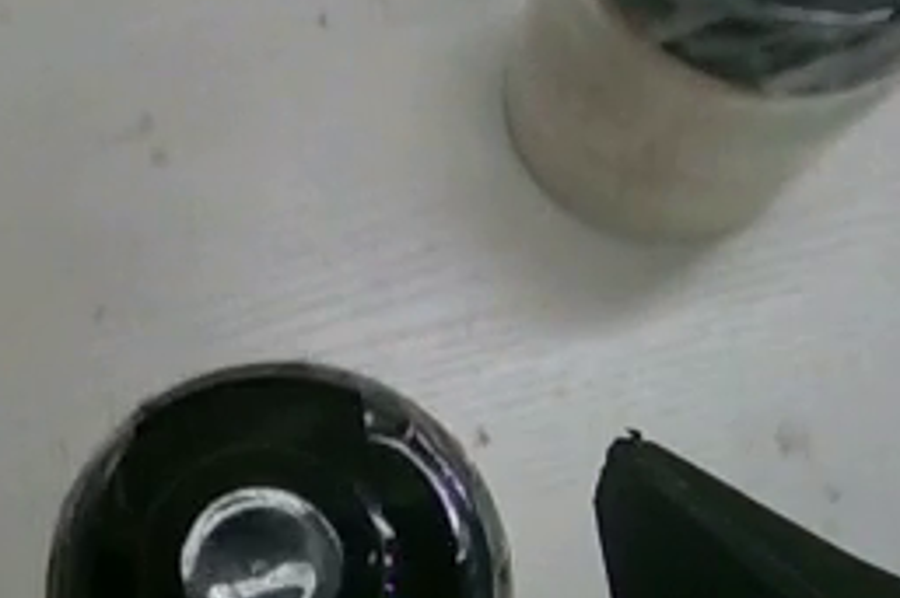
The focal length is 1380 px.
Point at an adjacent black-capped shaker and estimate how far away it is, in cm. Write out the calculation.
Pixel: (278, 571)
Edge pixels: (47, 594), (509, 594)
Span in pixels = 509 - 47 = 462 px
Actual span ~ 5.7 cm
Depth = focal length * actual span / span in pixels = 1380 * 5.7 / 462 = 17.0 cm
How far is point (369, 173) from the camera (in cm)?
29.1
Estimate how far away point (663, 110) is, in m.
0.218
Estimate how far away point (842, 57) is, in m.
0.187
